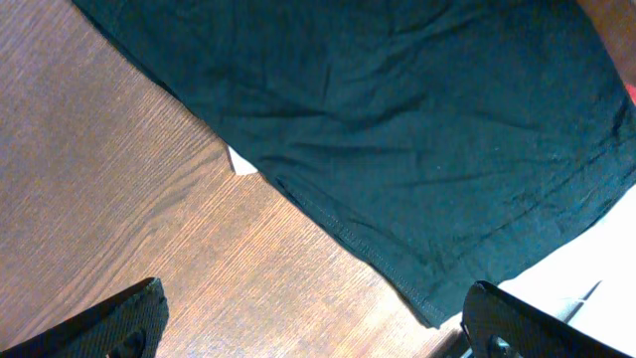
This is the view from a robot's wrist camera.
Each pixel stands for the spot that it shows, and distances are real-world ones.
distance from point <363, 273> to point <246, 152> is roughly 0.170 metres
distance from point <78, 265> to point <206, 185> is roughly 0.146 metres
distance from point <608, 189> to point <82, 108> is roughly 0.517 metres
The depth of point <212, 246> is 0.314 metres.
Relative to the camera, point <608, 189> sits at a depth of 0.330 metres.
